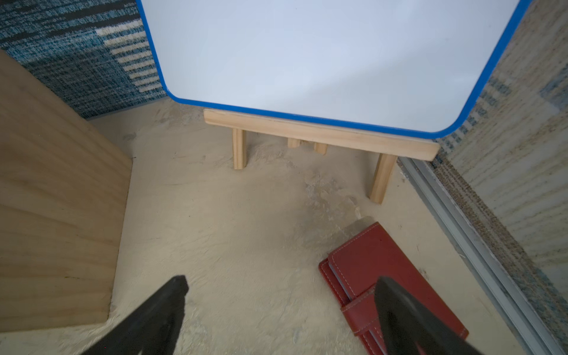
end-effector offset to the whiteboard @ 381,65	3.1 in right; 3.5 in up; 4.5 in forward
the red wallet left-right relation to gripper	Right
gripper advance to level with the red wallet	3.1 in
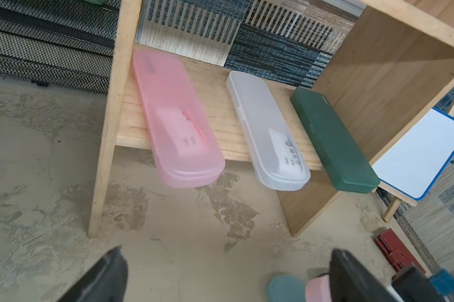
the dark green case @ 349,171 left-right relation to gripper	Right
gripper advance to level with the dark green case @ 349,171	9.1 in
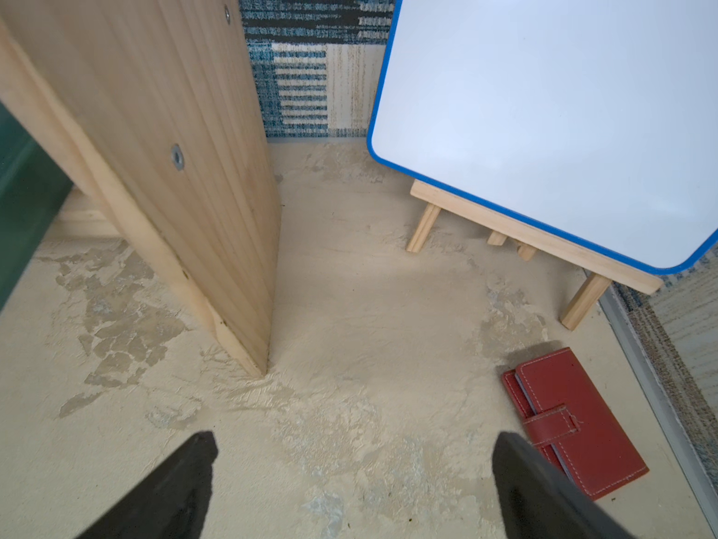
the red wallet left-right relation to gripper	Right
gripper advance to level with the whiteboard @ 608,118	7.9 in
